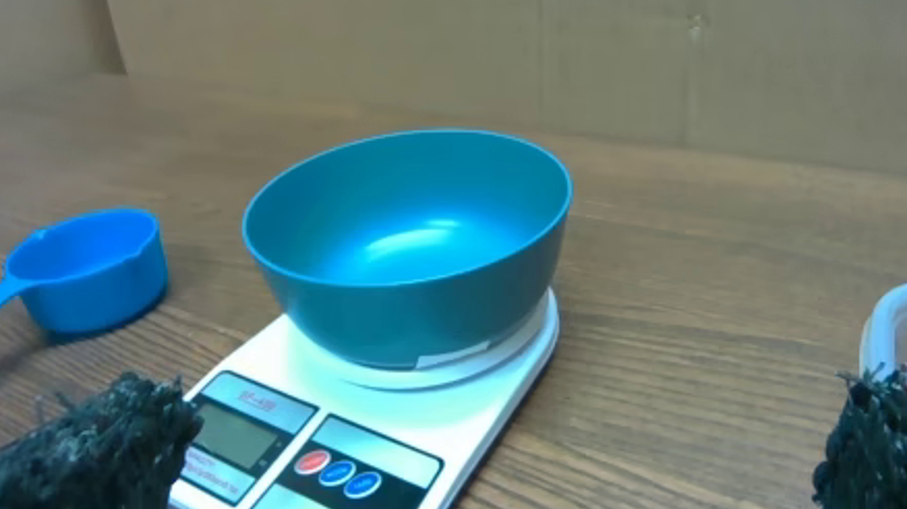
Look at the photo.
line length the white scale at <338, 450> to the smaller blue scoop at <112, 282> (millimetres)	205
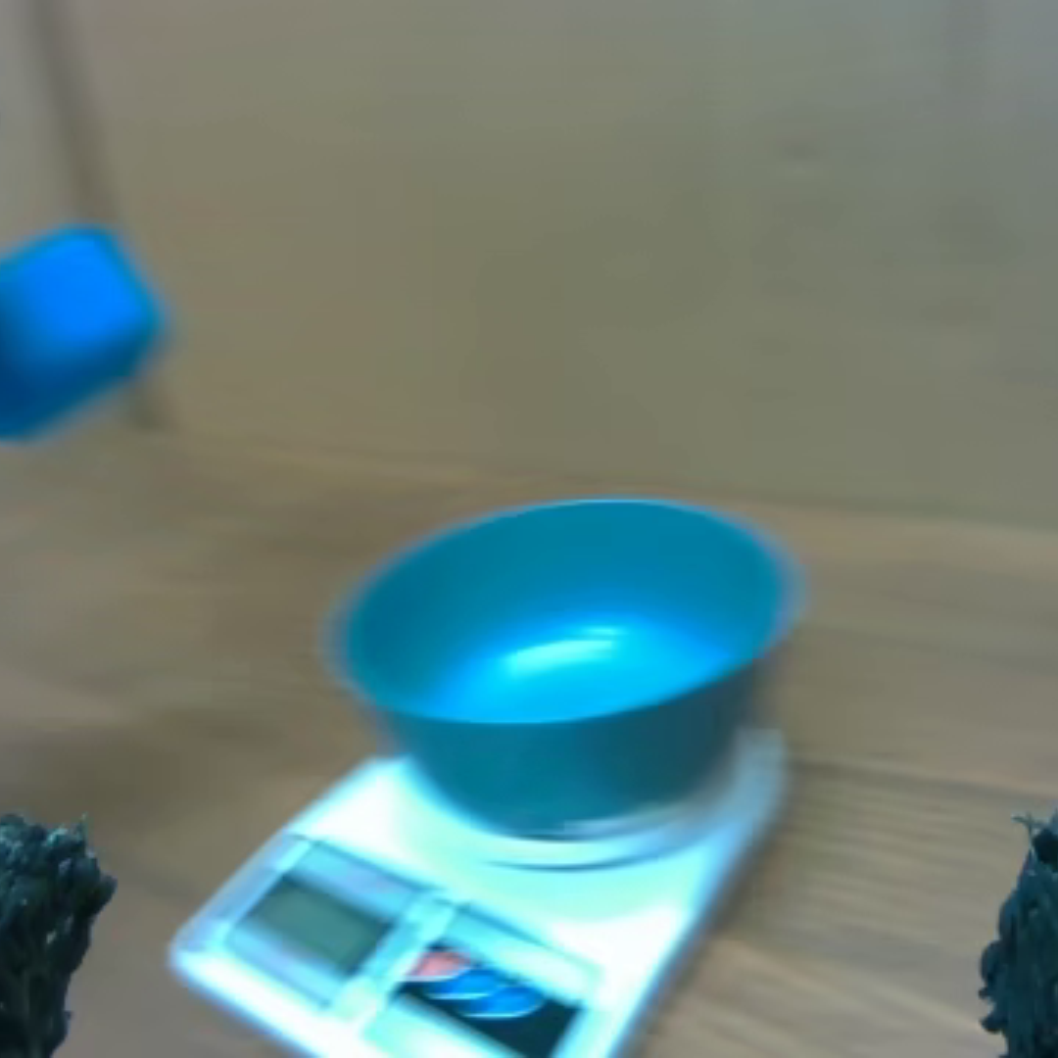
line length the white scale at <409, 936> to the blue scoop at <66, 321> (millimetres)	241
